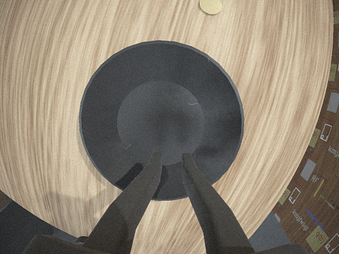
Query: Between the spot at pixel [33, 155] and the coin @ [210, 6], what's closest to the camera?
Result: coin @ [210, 6]
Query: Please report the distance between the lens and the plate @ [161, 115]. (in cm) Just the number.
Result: 16.7
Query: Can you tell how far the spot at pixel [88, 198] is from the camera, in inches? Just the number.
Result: 8.2
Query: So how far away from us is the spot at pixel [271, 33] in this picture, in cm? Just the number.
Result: 14.0
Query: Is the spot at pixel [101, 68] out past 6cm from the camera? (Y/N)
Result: Y
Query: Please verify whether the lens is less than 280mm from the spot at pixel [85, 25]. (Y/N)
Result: Y
